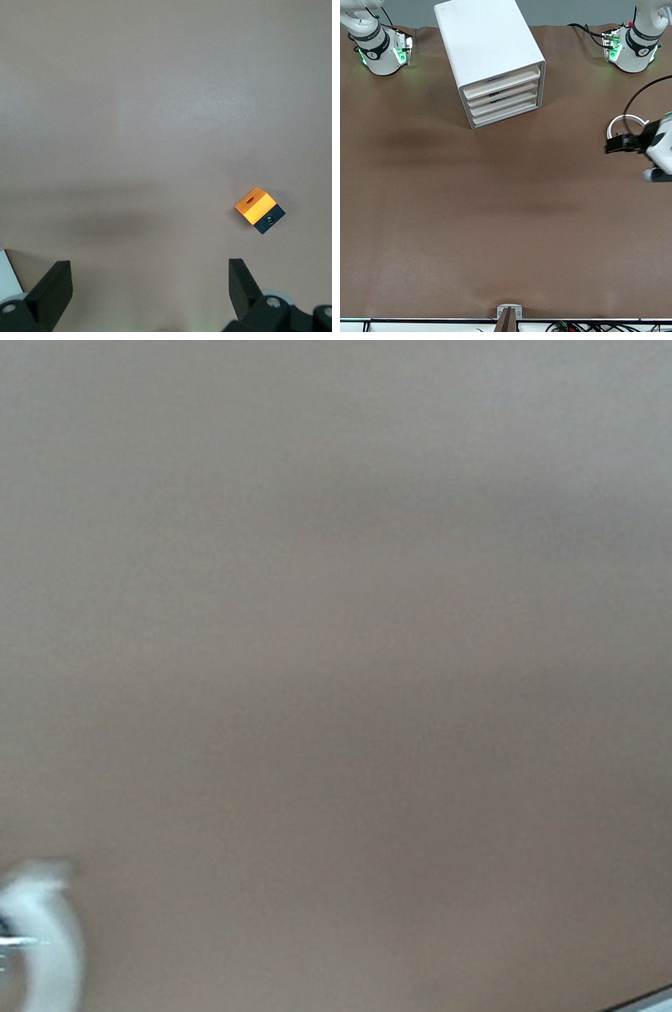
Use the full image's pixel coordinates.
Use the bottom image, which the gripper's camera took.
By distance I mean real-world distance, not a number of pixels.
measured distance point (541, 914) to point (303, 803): 196 millimetres
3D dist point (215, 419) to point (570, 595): 226 millimetres
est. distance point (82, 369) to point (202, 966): 355 millimetres
